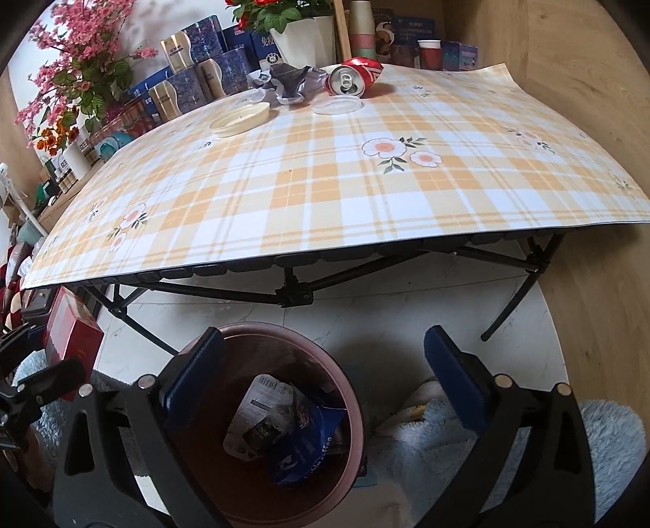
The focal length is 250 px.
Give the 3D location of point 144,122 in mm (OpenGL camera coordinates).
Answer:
(-674, 515, -638)

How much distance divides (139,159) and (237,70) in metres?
0.524

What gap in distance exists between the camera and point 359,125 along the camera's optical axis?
237mm

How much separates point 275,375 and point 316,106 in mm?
416

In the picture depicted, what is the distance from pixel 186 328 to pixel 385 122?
0.779 meters

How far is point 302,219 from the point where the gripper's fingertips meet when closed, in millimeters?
69

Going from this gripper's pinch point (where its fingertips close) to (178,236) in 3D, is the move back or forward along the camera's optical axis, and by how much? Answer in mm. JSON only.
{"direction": "forward", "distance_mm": 39}

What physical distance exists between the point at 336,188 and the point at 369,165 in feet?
0.123

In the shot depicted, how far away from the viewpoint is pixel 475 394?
62 mm

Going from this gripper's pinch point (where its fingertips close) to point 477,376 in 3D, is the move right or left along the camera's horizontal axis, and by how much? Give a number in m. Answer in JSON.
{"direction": "right", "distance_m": 0.051}

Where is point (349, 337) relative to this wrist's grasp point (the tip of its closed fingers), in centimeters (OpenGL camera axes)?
(6.0, -15.9, -48.4)

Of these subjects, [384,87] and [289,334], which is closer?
[289,334]

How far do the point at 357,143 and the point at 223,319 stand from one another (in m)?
0.659

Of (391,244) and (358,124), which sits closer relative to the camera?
(391,244)

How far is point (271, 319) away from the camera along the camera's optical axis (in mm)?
679

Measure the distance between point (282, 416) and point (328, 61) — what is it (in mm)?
803

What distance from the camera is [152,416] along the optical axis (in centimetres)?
4.8

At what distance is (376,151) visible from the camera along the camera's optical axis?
0.643 ft

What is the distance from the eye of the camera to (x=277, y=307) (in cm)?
69.7

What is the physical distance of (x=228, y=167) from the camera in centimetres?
22.3

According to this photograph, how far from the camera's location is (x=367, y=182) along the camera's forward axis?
16.9cm

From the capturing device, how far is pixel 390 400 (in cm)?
49.8

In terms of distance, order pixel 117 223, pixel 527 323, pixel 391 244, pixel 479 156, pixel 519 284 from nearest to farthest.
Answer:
pixel 391 244 → pixel 479 156 → pixel 117 223 → pixel 527 323 → pixel 519 284

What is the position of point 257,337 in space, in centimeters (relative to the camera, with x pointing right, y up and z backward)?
(-8.5, -9.6, -29.4)

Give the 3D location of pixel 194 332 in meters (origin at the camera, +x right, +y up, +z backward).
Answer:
(-0.407, -0.225, -0.682)

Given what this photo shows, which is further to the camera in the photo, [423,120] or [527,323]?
[527,323]

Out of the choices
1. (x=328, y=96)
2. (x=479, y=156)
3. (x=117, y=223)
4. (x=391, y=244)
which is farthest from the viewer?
(x=328, y=96)
